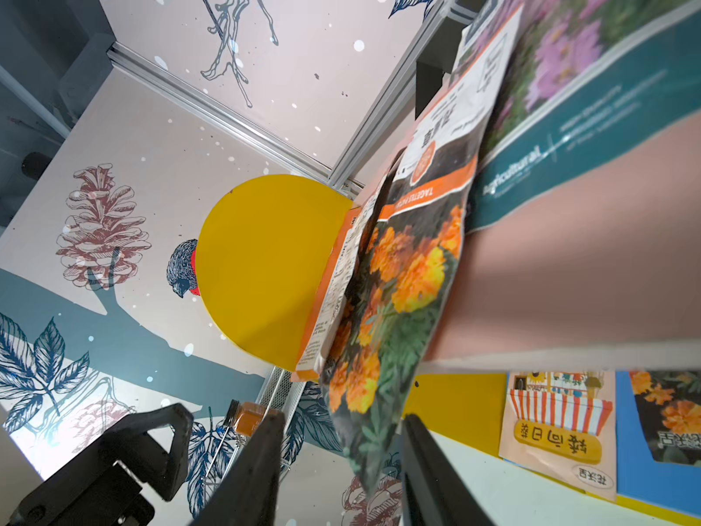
what depth is the spot at pixel 297,335 at
Options: 7.6 cm | 14.9 cm | 29.3 cm
Answer: 29.3 cm
What's the distance to the spot at pixel 555,227 from the camera position?
Options: 1.9 cm | 8.0 cm | 4.9 cm | 3.1 cm
Answer: 8.0 cm
The spot at pixel 504,387 closer than the spot at pixel 610,101?
Options: No | Yes
Answer: No
